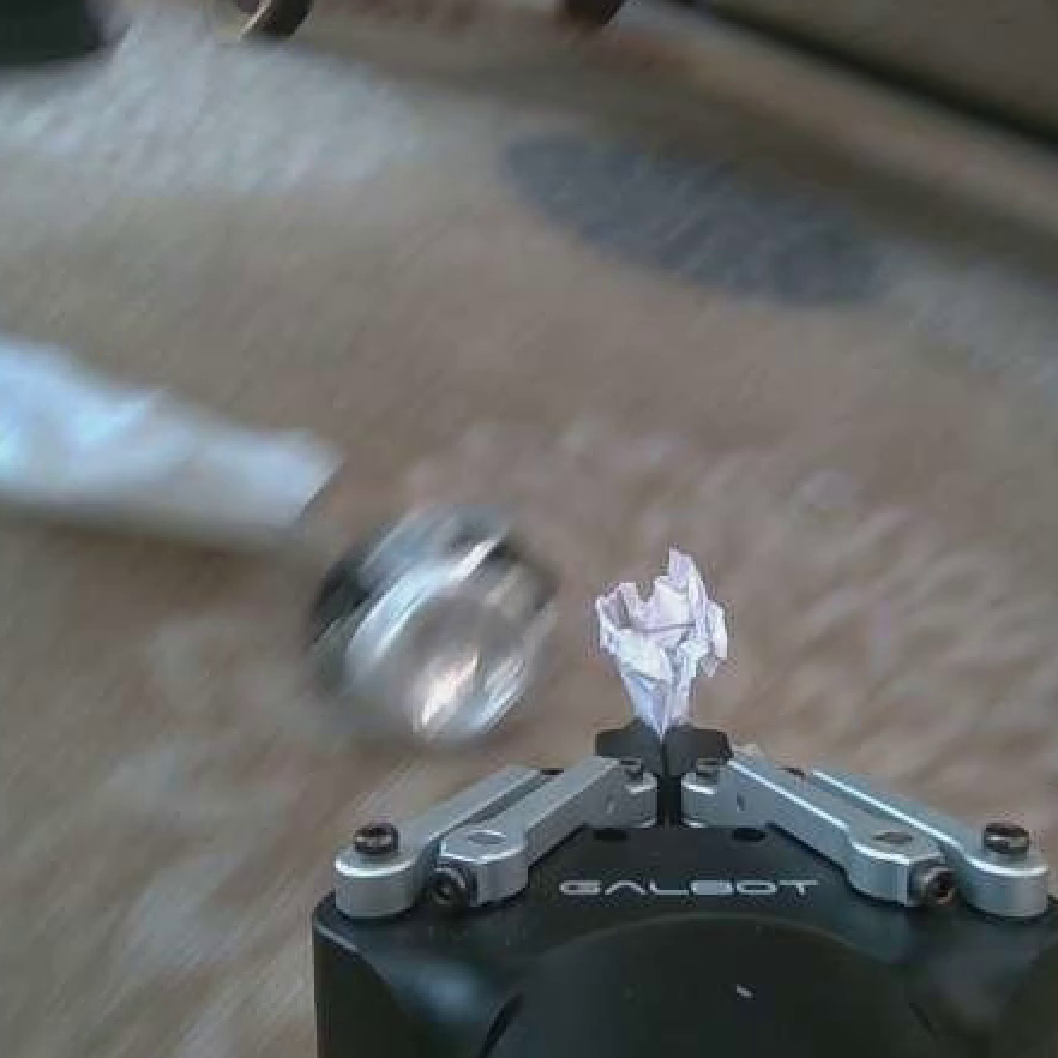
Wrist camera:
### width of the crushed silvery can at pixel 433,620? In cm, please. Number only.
8.4

